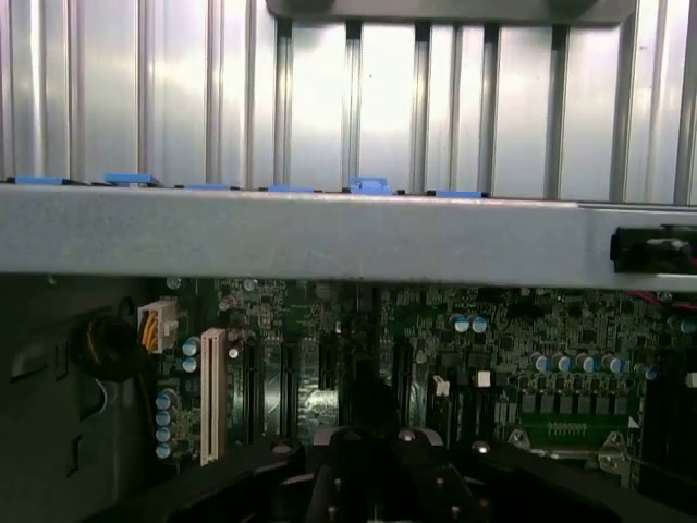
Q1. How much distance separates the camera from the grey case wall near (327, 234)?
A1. Around 8.1 centimeters.

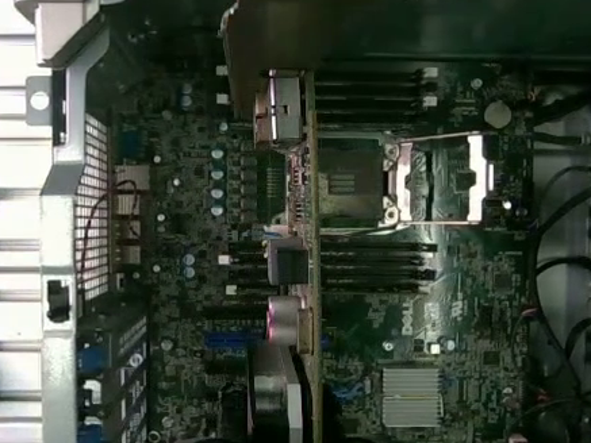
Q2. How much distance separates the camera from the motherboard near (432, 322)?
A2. Around 40.1 centimeters.

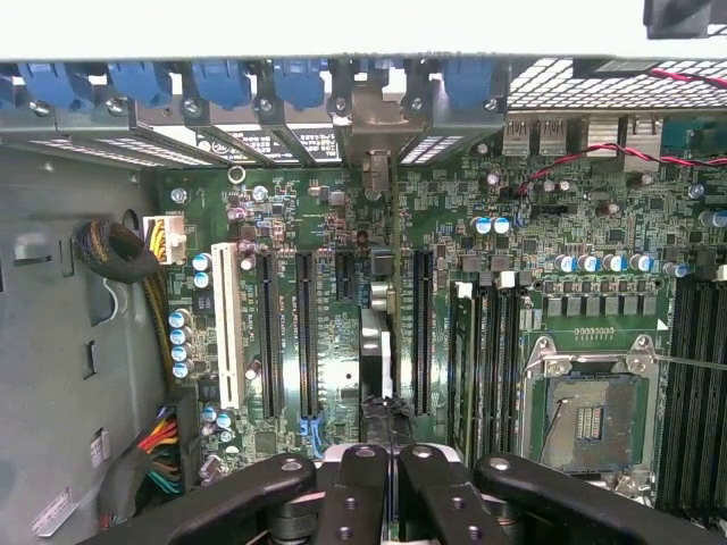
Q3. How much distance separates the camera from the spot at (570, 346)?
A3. Around 24.3 centimeters.

